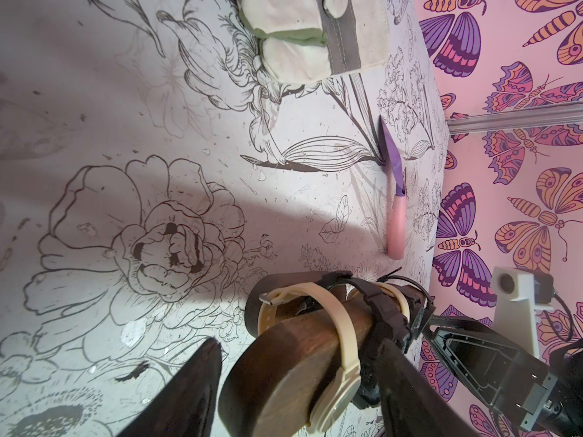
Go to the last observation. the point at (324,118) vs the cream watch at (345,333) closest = The cream watch at (345,333).
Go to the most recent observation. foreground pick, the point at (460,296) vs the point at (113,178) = The point at (113,178).
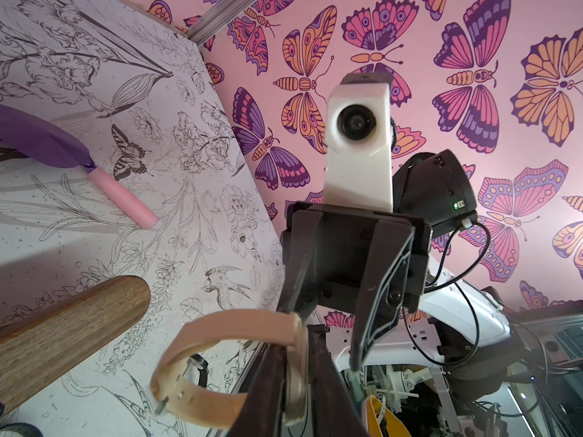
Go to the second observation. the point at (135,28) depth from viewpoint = 50.5 cm.
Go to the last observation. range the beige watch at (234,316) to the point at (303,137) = 66.0 cm.
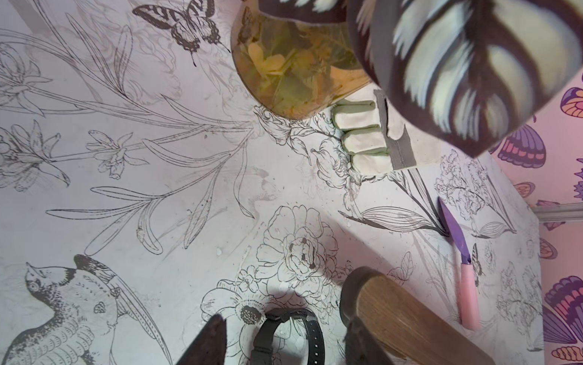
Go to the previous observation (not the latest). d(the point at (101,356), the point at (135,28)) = 56.4 cm.
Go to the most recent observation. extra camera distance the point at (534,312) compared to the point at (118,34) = 40.3 cm.
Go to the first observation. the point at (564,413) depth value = 25.7 cm.
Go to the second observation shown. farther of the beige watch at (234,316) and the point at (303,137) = The point at (303,137).
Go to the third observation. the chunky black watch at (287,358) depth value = 25.2 cm.
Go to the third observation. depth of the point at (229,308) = 23.1 cm.
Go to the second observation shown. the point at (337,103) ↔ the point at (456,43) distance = 61.6 cm.
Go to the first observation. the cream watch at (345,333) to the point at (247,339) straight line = 11.5 cm.
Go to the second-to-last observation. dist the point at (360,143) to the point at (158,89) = 52.6 cm.
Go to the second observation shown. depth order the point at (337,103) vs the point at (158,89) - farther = The point at (158,89).
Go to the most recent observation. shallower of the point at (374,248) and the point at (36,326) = The point at (36,326).
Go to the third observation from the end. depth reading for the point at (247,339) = 19.5 cm.
